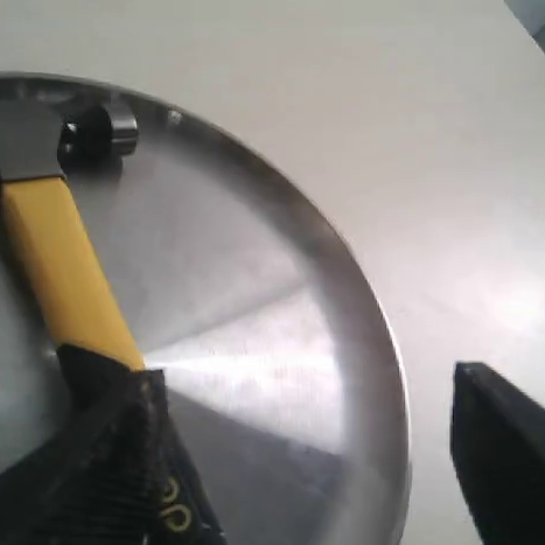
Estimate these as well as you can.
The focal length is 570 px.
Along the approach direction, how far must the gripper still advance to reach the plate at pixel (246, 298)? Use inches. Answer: 5.1 inches
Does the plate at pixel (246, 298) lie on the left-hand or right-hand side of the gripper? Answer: left
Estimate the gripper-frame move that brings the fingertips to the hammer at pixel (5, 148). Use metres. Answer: left by 0.109 metres, up by 0.034 metres and forward by 0.108 metres
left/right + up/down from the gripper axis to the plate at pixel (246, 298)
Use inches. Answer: left by 1.0 inches and down by 1.4 inches
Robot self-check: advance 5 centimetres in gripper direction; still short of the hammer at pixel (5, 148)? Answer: yes
